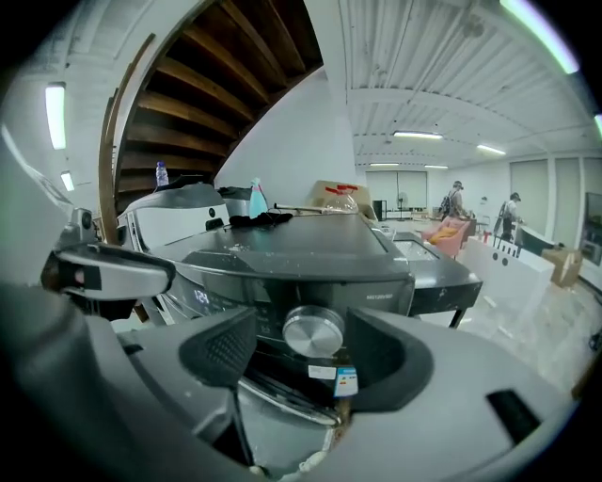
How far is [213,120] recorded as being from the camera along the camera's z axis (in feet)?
3.40

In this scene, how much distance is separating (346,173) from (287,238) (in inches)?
71.73

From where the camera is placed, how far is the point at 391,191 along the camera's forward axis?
554.8 cm

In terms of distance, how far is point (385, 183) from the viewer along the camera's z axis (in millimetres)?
5502

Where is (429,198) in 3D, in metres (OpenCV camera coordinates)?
(5.882, -1.763, 5.008)

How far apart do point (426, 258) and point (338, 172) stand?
119.6 cm

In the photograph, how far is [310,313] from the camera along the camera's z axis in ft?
0.42

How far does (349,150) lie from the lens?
1.87 metres

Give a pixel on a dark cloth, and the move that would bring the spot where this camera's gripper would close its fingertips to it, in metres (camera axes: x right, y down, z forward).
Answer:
[259, 218], offset (-0.147, -0.120, 0.405)

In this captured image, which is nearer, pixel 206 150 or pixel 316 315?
pixel 316 315

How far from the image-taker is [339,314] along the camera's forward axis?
133 millimetres

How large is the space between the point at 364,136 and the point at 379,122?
2.772ft

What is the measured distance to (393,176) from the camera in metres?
5.33

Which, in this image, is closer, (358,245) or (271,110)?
(358,245)

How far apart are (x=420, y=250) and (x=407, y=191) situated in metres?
6.24

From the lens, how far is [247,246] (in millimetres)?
257

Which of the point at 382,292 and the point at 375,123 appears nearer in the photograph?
the point at 382,292

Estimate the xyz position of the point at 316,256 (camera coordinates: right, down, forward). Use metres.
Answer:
(0.021, 0.026, 0.184)
